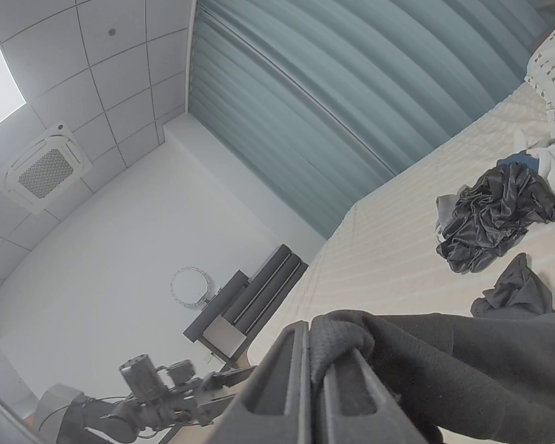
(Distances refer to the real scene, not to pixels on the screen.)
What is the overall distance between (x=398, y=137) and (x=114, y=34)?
2.615 meters

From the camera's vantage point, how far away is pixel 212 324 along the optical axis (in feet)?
9.291

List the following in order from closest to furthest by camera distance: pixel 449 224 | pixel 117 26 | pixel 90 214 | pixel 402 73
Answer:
pixel 449 224 < pixel 402 73 < pixel 117 26 < pixel 90 214

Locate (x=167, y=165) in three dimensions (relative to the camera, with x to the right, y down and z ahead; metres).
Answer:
(-1.676, -0.830, 3.421)

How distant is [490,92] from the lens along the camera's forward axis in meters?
0.963

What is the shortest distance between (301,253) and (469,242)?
283.7 centimetres

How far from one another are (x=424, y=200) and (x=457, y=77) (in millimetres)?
921

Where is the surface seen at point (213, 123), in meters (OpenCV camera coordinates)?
(-0.925, -1.367, 3.159)

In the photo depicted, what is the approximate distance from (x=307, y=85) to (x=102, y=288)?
342.6 centimetres

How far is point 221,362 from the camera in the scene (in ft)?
9.449

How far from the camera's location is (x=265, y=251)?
11.282ft

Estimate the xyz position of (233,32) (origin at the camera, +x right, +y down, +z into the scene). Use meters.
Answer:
(-0.463, -1.772, 1.853)

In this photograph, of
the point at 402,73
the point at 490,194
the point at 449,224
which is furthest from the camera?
the point at 402,73

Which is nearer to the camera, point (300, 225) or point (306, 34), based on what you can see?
point (306, 34)

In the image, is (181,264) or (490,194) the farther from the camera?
(181,264)

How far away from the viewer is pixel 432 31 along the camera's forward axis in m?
0.958

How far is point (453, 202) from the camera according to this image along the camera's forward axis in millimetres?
553

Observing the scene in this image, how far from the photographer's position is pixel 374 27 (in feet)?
3.809

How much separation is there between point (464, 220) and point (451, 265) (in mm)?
114

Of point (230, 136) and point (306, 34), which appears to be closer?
point (306, 34)

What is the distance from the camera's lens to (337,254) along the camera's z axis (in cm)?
142.2

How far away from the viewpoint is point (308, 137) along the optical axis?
2247 mm

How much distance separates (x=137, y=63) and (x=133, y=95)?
0.409m
